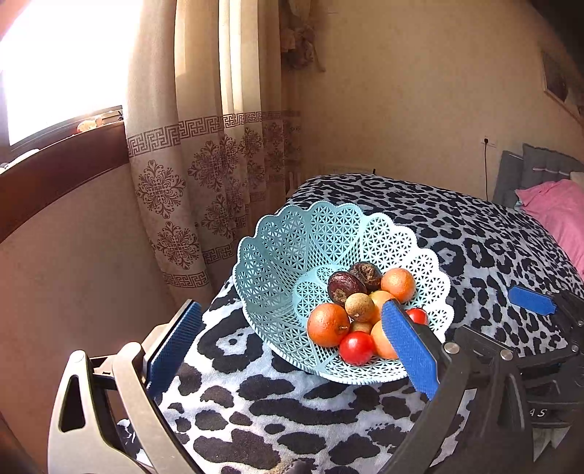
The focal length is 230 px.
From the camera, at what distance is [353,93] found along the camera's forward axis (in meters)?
1.335

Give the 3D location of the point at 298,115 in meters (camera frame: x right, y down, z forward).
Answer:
(0.060, -0.927, 1.496)

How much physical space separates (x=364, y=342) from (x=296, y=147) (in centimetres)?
165.2

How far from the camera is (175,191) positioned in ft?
1.566

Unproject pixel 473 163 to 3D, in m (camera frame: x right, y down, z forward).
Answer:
(1.432, -0.589, 1.247)

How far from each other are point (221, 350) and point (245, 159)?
0.851 meters

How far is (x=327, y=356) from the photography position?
17.4cm

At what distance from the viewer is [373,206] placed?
408 millimetres

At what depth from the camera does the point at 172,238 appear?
53.3cm

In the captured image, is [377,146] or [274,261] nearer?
[274,261]

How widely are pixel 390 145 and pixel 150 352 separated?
176.1 cm

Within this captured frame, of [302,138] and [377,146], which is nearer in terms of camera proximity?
[377,146]

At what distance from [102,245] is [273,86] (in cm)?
113.9

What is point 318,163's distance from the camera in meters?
1.698

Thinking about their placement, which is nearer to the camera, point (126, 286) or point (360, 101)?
point (126, 286)

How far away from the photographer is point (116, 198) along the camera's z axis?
42.6 centimetres

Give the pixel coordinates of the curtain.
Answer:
(189,175)

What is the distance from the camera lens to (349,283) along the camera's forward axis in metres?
0.202
